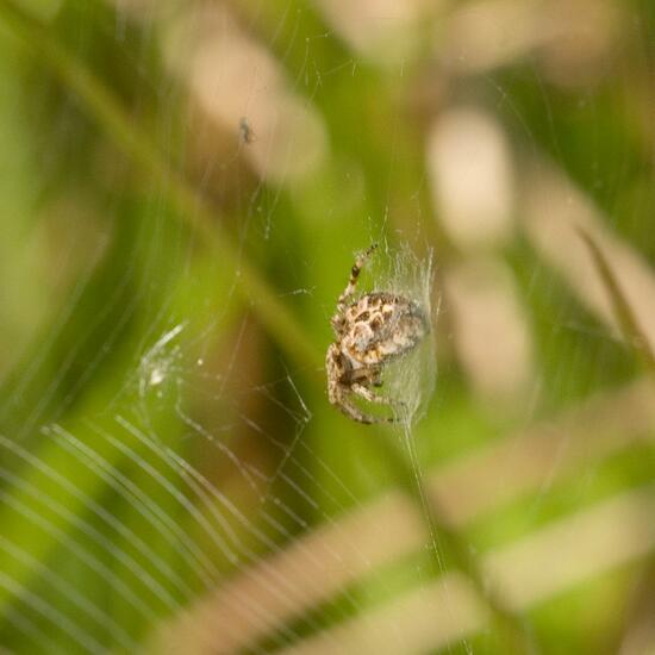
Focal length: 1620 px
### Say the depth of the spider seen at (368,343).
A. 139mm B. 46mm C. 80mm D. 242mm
A

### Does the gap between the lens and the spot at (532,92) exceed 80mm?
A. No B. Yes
B

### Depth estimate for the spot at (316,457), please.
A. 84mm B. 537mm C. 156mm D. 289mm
C

